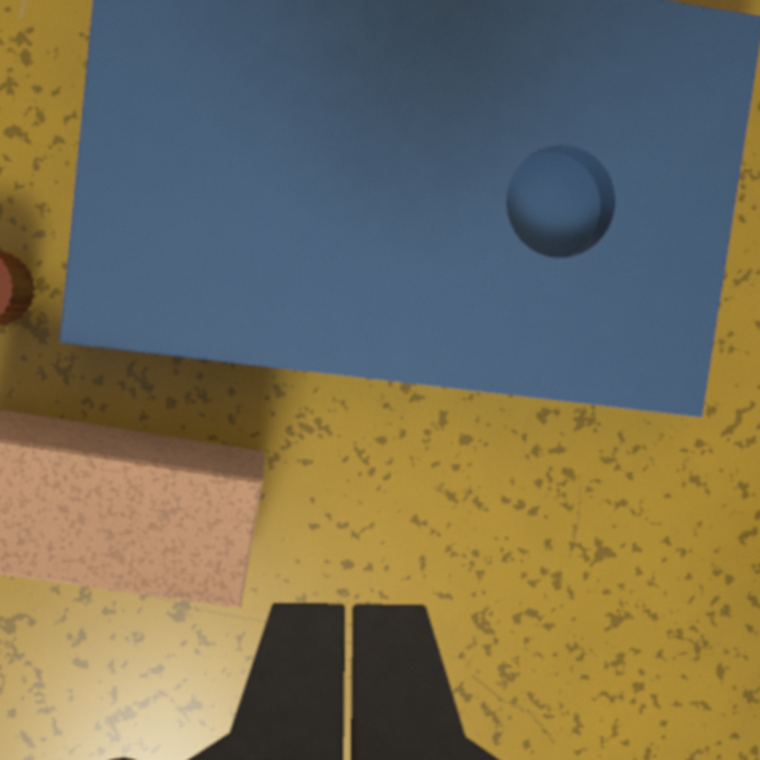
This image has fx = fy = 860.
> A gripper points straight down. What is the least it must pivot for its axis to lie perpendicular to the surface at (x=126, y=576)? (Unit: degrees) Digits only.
0
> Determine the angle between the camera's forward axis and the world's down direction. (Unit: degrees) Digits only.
8
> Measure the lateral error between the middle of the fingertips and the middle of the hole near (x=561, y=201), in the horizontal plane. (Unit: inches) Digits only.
4.0
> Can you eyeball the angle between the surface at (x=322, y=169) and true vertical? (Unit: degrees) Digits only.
90
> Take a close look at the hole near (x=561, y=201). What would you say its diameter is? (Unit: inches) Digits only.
1.2
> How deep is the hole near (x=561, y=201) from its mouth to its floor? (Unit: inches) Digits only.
0.4
